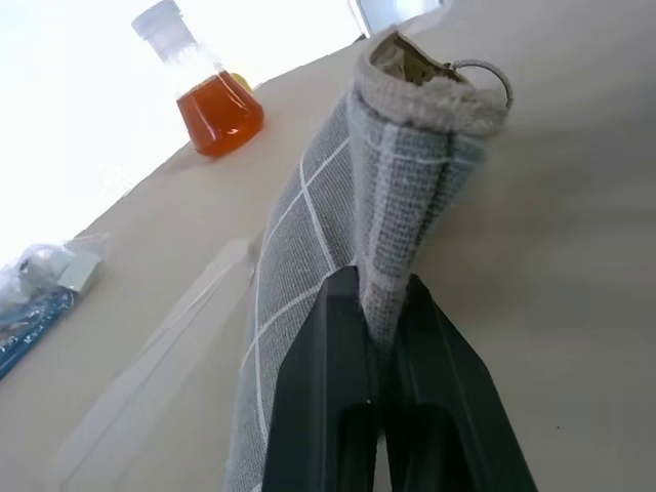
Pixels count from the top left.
Operator: is the pouch @ (395, 174) closer than 3.3 inches to the camera
(yes/no)
Robot: Yes
Operator: is pixel (161, 334) closer than 14 inches to the camera
(yes/no)
Robot: Yes
Operator: is pixel (69, 283) closer than 10 inches to the camera
(yes/no)
Robot: No
Operator: is pixel (84, 264) closer than 40 inches to the camera
(yes/no)
Robot: Yes
Operator: is pixel (174, 157) closer than 20 inches to the camera
(yes/no)
Robot: No
Operator: is pixel (379, 363) closer than 2 inches to the camera
(yes/no)
Robot: No
